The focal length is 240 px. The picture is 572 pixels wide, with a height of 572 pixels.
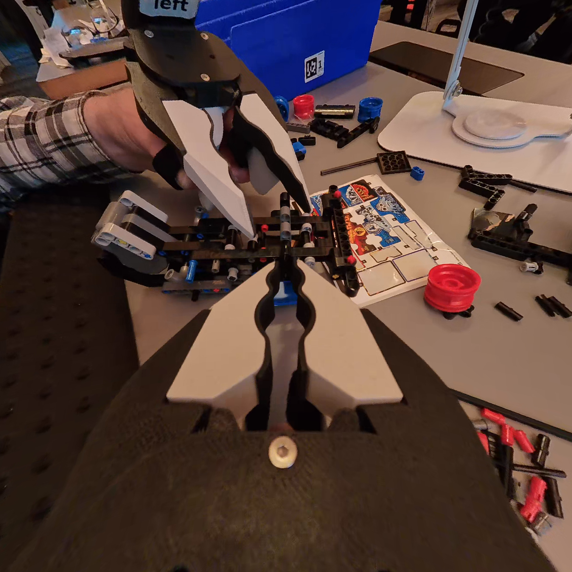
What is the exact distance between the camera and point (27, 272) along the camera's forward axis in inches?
8.63

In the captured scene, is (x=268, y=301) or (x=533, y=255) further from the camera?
(x=533, y=255)

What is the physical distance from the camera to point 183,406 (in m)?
0.062

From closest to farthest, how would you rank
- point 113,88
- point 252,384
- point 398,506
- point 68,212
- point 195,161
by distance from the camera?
point 398,506 < point 252,384 < point 195,161 < point 68,212 < point 113,88

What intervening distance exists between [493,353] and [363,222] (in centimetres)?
14.6

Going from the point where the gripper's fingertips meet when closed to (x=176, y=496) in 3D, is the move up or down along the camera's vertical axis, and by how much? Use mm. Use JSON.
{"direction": "down", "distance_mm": 53}

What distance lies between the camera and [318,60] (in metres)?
0.377

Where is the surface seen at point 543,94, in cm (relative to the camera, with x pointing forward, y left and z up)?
(32.3, -34.7, 25.8)

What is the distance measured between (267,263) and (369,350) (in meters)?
0.105

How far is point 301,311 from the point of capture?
108 millimetres

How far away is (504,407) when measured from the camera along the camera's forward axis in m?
0.144

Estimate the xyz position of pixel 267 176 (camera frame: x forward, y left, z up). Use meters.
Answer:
(0.205, 0.016, 0.093)

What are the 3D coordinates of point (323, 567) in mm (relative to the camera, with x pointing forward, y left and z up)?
(36, -6, -43)

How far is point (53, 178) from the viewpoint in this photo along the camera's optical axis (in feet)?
0.892

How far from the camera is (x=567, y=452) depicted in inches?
5.10

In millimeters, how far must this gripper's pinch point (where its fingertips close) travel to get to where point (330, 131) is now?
262

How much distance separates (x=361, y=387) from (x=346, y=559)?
3.4 centimetres

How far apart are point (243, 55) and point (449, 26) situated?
98.92 inches

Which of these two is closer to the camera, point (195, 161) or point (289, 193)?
point (195, 161)

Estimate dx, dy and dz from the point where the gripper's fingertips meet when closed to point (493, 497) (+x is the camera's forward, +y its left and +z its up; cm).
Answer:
(-10.6, -4.0, -5.6)

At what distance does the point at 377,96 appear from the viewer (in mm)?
372

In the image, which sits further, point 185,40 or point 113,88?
point 113,88

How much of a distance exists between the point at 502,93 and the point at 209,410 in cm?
51.9

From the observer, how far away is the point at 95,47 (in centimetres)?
49.2

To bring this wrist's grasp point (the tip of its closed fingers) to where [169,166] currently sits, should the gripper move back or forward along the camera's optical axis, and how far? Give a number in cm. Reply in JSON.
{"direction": "forward", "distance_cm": 2.9}

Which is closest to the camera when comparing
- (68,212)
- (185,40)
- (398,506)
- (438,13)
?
(398,506)

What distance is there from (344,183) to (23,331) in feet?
1.044
